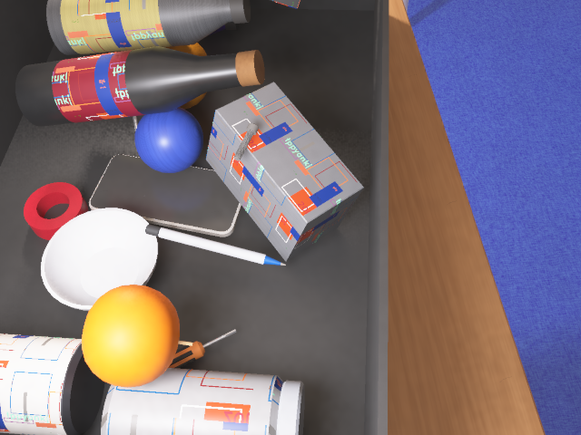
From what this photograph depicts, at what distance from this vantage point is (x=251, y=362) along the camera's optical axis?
52.8 centimetres

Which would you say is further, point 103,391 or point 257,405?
point 103,391

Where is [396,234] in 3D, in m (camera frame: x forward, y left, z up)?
(0.595, -0.101, -0.016)

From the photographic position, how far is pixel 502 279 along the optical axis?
1.34 meters

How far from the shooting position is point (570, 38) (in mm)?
1741

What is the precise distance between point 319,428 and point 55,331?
24.7cm

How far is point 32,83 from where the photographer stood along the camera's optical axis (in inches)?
22.82

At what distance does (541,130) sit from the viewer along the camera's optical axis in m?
1.56

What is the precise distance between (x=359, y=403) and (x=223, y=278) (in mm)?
166

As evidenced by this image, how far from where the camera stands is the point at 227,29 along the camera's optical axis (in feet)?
2.46

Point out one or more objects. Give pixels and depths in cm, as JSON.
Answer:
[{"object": "bowl", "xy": [98, 256], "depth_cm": 58.9}, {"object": "screwdriver", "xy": [193, 352], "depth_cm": 52.1}]

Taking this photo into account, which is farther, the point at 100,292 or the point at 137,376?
the point at 100,292

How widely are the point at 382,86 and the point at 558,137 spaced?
123.5 centimetres

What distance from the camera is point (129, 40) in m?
0.61

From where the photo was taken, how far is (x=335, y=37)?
750 mm

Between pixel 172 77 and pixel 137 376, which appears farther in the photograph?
pixel 172 77

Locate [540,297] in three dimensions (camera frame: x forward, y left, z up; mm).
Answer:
(1309, -524, -168)

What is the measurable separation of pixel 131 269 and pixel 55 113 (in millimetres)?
163
